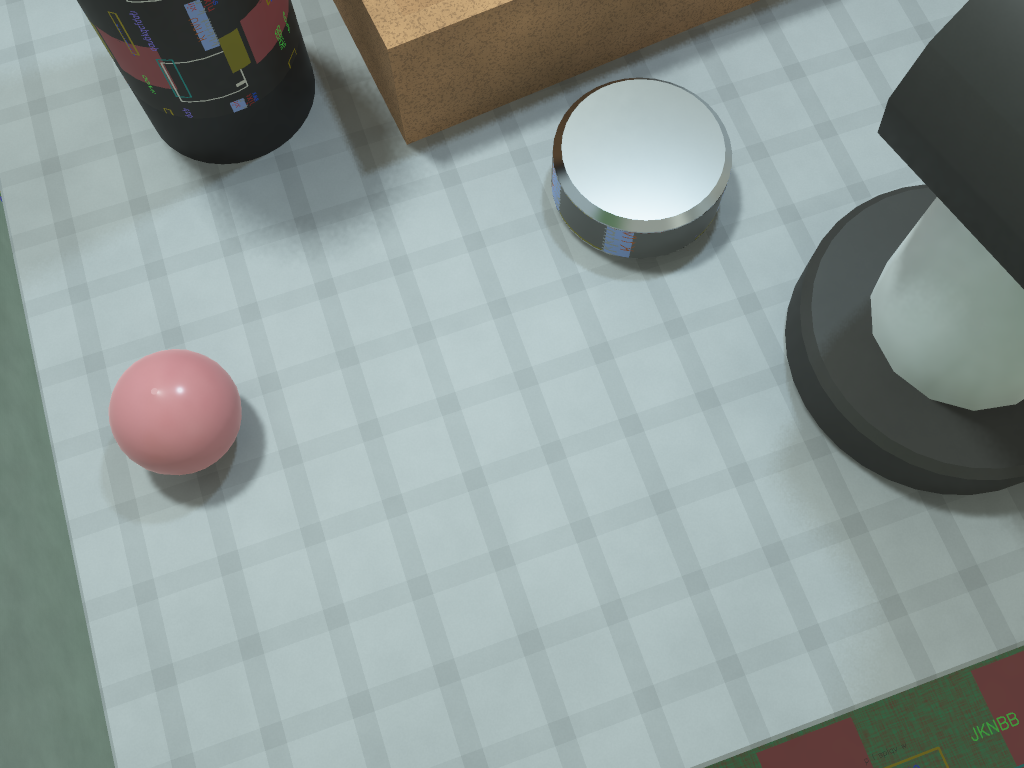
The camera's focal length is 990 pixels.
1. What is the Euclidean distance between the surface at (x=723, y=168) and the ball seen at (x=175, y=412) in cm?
26.8 cm
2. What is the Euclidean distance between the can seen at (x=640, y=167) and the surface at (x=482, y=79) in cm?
9.3 cm
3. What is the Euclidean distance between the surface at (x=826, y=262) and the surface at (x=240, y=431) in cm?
27.8 cm
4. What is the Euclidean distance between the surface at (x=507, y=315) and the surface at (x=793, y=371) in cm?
13.6 cm
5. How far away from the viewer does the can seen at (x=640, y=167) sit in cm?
46.3 cm
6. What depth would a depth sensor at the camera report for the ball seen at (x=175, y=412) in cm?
40.7 cm
